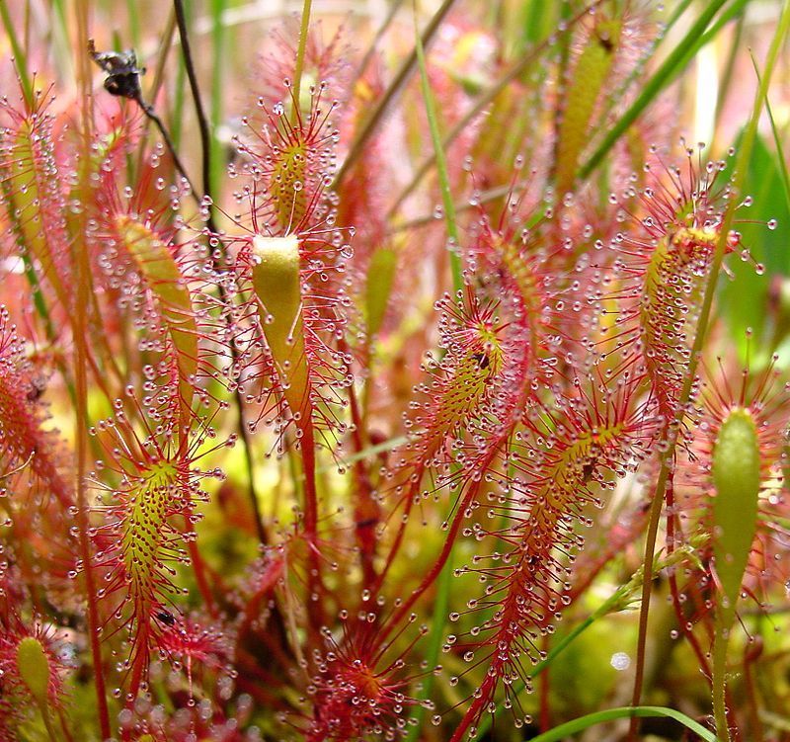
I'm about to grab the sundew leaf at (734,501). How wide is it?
0.4 centimeters
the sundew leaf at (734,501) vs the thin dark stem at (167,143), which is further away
the thin dark stem
